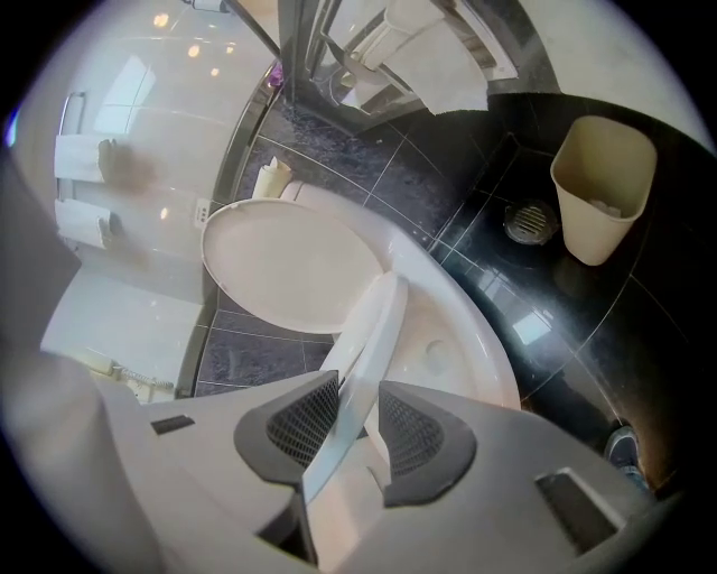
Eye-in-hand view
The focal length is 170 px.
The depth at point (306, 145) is 15.3 inches.
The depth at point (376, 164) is 19.0 inches.
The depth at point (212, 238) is 12.4 inches.
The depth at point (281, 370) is 23.8 inches.
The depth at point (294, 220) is 12.8 inches.
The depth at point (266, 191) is 14.3 inches.
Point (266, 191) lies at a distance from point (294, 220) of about 6.1 inches.
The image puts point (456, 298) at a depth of 10.6 inches.
